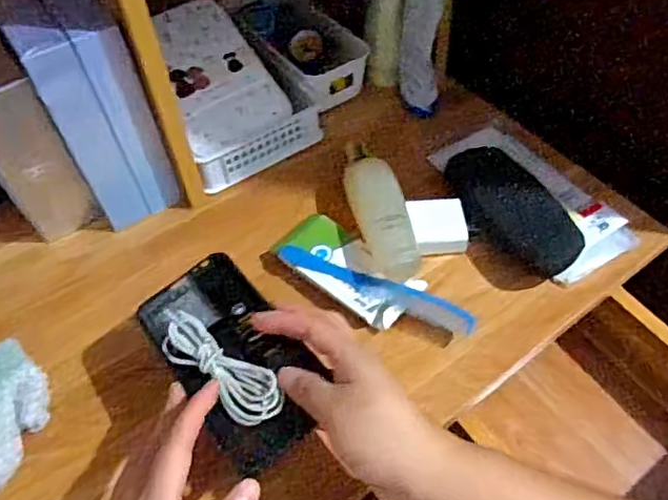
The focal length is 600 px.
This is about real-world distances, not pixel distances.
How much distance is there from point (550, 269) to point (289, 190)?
0.264 meters

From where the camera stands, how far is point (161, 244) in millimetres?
590

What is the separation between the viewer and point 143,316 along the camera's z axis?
1.470 feet

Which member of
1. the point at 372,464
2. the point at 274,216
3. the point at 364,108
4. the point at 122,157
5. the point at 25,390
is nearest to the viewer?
the point at 372,464

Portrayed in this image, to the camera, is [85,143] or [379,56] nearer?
[85,143]

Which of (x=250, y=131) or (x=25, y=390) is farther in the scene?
(x=250, y=131)

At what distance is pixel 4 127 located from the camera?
500mm

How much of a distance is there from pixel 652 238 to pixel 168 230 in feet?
1.523

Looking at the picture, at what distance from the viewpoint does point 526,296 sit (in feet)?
1.691

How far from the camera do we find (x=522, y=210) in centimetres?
53.6

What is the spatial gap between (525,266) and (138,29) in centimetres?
37.2

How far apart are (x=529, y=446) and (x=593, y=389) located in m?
0.089

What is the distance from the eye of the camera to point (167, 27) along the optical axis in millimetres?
590

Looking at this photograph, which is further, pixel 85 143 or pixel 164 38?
pixel 164 38

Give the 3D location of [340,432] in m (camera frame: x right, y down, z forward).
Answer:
(0.005, 0.104, 0.358)

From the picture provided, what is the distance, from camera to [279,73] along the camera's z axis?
627mm

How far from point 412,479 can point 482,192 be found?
28.4 cm

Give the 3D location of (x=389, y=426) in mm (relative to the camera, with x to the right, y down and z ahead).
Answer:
(34, 101, 358)

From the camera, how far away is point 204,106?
0.595 metres

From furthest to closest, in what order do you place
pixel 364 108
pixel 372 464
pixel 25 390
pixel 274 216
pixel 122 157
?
pixel 364 108, pixel 274 216, pixel 122 157, pixel 25 390, pixel 372 464

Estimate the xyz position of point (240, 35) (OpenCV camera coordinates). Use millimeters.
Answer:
(-97, -227, 615)

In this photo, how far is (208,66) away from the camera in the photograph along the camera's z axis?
1.977 feet

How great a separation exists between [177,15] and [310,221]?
0.248 m
